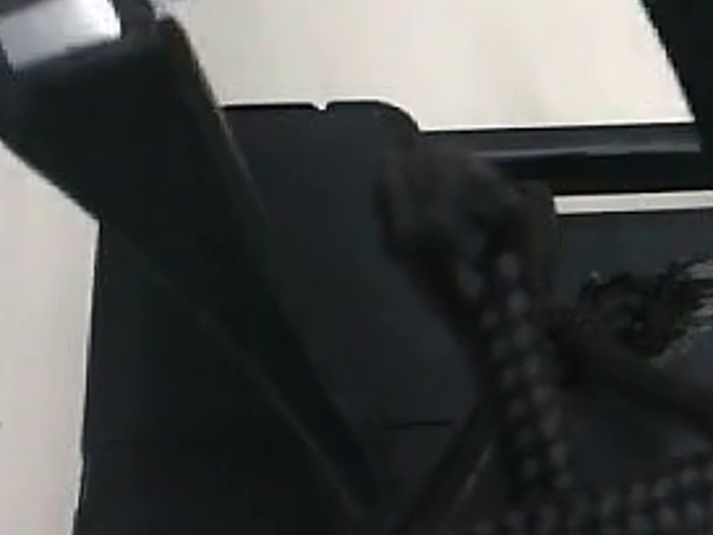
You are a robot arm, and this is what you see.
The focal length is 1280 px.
The distance from the camera to the spot at column 586, row 259 is 32.5 cm.
The distance from the camera to the spot at column 207, row 476 is 29.9 cm.
The distance from the camera to the spot at column 181, row 434 is 30.5 cm.
The distance from the camera to the spot at column 620, row 66 is 42.8 cm.
The distance from the camera to the spot at column 594, row 53 is 43.2 cm.
The distance from the camera to the spot at column 225, row 272 is 18.6 cm.
Between the spot at column 207, row 476 and the spot at column 620, row 66, the distance is 21.1 cm.
